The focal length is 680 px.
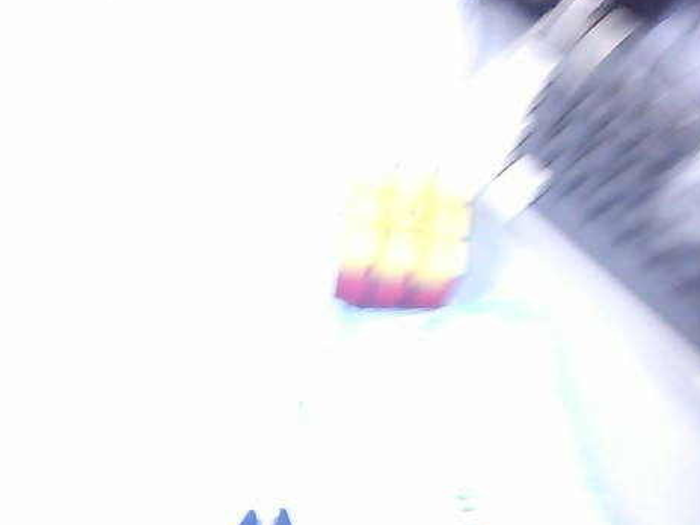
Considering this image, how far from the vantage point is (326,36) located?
0.47m

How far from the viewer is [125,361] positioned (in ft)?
1.16

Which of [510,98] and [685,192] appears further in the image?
[510,98]

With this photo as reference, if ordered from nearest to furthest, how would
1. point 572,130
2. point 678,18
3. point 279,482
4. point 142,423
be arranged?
point 279,482 < point 142,423 < point 572,130 < point 678,18

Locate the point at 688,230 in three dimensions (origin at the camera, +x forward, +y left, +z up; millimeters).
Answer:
(363, -176, 17)

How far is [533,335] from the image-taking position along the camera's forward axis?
1.234 feet

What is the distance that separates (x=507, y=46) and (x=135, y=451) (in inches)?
13.59

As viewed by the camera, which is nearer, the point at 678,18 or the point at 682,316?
the point at 682,316

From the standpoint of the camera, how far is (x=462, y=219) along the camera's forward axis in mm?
352

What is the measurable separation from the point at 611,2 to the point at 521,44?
0.189 ft

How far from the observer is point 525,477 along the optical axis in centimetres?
29.5

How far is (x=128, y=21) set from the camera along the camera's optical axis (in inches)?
17.05

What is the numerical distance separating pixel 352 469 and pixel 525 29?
32.1cm

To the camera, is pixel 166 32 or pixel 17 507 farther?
pixel 166 32

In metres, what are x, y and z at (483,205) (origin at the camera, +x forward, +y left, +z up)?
(0.384, -0.074, 0.032)

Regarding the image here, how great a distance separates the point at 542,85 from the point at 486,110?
0.123ft

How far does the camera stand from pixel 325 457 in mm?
295

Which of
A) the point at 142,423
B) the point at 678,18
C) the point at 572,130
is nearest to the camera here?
the point at 142,423

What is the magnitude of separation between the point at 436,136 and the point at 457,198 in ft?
0.20

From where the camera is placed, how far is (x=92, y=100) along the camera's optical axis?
0.43 meters

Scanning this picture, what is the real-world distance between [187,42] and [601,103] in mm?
259

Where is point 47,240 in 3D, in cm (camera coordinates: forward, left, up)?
(38.3, 17.0, 1.2)

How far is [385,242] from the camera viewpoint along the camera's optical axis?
1.109ft
